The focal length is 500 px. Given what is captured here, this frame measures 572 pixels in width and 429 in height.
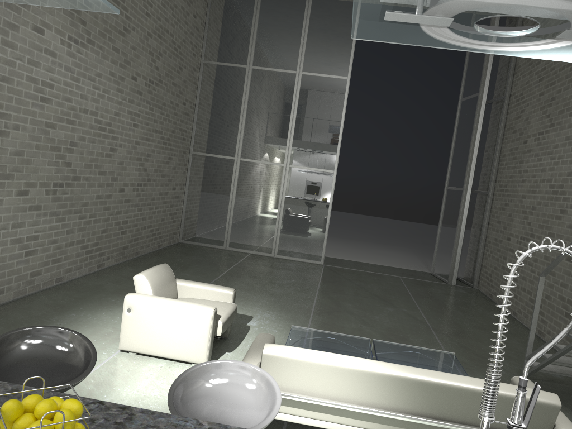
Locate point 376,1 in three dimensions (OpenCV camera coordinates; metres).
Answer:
(0.13, -0.30, 0.71)

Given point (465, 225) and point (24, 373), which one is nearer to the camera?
point (24, 373)

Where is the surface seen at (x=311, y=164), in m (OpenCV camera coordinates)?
(0.55, -1.07, 10.58)

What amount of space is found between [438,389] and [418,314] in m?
4.58

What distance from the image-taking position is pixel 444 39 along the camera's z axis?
0.83 m

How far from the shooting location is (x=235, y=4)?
10.6 m

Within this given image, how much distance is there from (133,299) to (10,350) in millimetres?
2226

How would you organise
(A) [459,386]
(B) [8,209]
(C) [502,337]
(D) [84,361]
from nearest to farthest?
1. (D) [84,361]
2. (A) [459,386]
3. (B) [8,209]
4. (C) [502,337]

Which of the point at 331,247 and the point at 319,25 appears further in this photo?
the point at 331,247

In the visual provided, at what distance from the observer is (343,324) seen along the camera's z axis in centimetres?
634

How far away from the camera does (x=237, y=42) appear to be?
1061cm

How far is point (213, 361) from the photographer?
7.19 ft

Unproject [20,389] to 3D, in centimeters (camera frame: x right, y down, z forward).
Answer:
(-86, 56, 160)

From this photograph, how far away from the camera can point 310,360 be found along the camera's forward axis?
120 inches

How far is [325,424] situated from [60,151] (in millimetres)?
4608

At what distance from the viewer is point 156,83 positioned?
28.0ft

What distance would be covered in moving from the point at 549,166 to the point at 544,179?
21 cm

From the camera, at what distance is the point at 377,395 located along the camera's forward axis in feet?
10.1

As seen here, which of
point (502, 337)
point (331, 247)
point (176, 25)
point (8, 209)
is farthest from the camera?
point (331, 247)

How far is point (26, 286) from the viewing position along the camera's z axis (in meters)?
5.71

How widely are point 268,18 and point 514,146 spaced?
560cm

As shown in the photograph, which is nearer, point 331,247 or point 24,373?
point 24,373

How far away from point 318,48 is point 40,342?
9.29 meters
